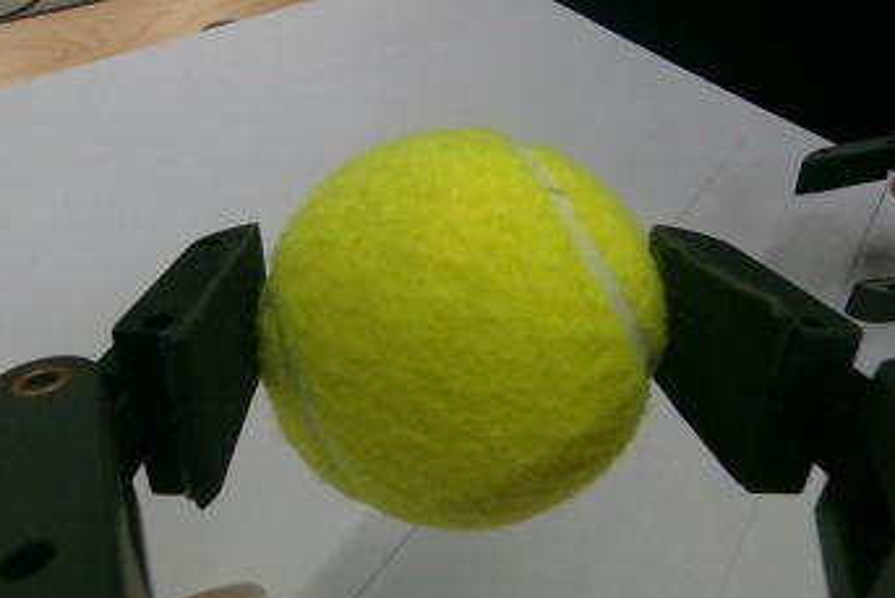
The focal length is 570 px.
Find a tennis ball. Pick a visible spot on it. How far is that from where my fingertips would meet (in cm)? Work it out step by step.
Where the fingertips would meet: at (442, 289), depth ≈ 10.8 cm
Tennis ball: at (460, 322), depth ≈ 7.8 cm
Forward = object depth - fingertip depth = 7.8 - 10.8 = -3.0 cm
Right of the fingertips ≈ 0.1 cm
Down from the fingertips ≈ 0.6 cm
Total distance = sqrt(forward^2 + right^2 + down^2) = sqrt((-3.0)^2 + 0.1^2 + 0.6^2) = 3.1 cm
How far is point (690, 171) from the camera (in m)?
0.36
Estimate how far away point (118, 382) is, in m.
0.08
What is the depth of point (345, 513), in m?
0.19
